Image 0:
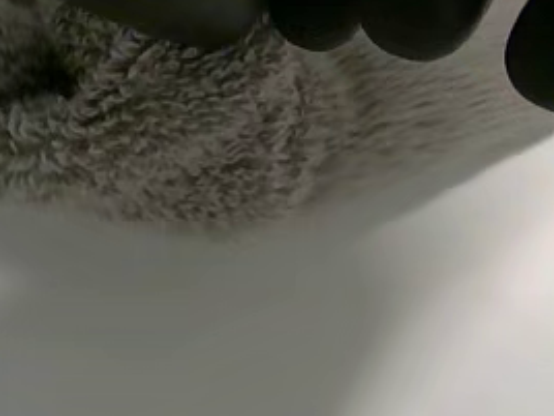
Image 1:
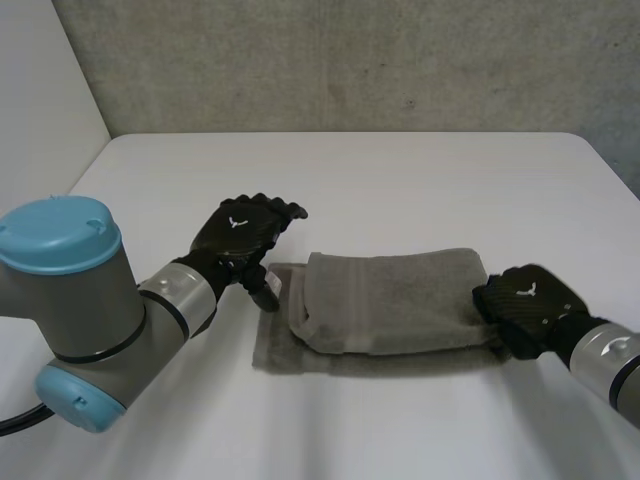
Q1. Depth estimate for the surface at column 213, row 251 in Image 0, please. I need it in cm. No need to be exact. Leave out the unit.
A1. 17

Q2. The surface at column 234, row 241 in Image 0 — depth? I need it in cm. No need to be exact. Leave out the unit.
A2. 18

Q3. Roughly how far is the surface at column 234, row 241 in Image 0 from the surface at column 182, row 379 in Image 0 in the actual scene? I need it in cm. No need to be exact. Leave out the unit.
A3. 3

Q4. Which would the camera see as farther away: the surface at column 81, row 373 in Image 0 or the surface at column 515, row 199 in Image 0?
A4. surface at column 515, row 199 in Image 0

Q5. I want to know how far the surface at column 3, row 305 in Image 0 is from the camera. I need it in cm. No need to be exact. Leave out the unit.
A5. 14

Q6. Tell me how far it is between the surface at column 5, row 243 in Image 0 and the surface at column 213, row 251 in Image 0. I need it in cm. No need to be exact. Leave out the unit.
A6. 4

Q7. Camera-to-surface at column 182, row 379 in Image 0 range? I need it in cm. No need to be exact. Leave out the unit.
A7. 15

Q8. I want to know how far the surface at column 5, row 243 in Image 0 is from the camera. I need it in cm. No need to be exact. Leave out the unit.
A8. 15

